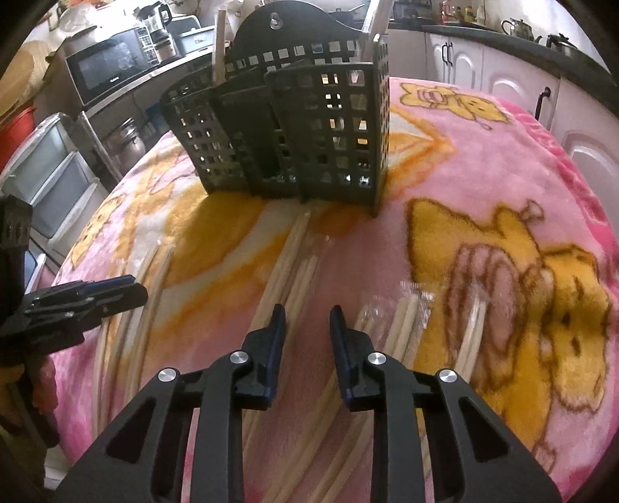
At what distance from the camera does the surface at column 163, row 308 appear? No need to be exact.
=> 152 millimetres
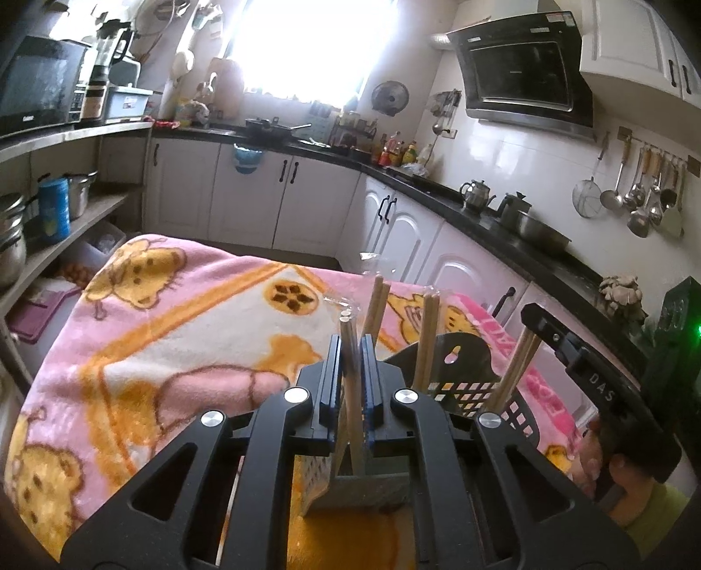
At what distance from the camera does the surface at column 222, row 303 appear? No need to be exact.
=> 360 millimetres
